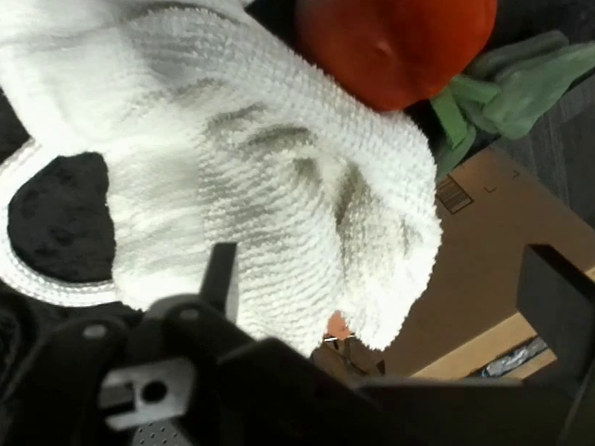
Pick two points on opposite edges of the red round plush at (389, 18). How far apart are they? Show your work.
True size ≈ 7.6 cm
Opposite edges: (295, 18), (495, 18)
Size in the image = 495 − 295 = 200 px
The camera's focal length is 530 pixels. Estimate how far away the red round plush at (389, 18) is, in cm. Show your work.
Distance from the camera = focal length × true size ÷ size in the image = 530 × 7.6 ÷ 200 = 20.1 cm
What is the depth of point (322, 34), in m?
0.201
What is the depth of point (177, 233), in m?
0.231
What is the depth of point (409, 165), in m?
0.222
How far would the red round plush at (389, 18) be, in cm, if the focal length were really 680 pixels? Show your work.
Distance from the camera = focal length × true size ÷ size in the image = 680 × 7.6 ÷ 200 = 25.8 cm
